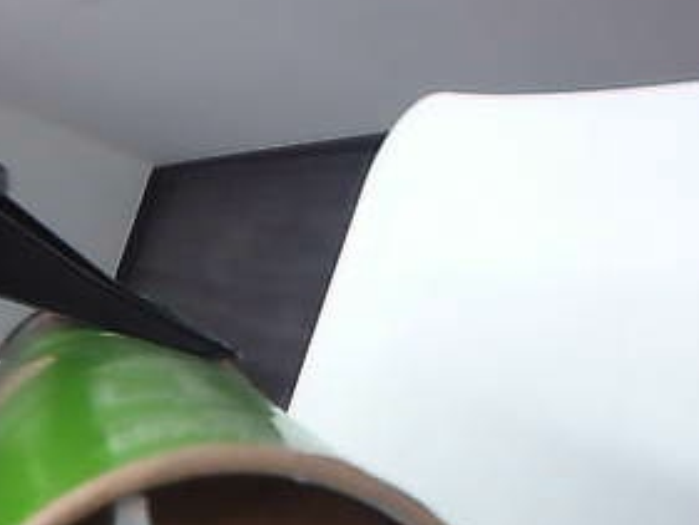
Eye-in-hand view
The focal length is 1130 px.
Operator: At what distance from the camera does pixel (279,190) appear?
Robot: The camera depth at pixel (279,190) is 277 centimetres.
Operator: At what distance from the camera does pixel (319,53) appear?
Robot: The camera depth at pixel (319,53) is 188 centimetres.
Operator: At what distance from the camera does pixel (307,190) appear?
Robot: The camera depth at pixel (307,190) is 262 centimetres.
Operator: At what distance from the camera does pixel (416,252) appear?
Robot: The camera depth at pixel (416,252) is 58 centimetres.
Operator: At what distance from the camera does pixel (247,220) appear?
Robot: The camera depth at pixel (247,220) is 291 centimetres.
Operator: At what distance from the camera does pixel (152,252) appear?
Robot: The camera depth at pixel (152,252) is 357 centimetres.
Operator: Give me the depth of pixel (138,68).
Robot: The depth of pixel (138,68) is 234 centimetres.
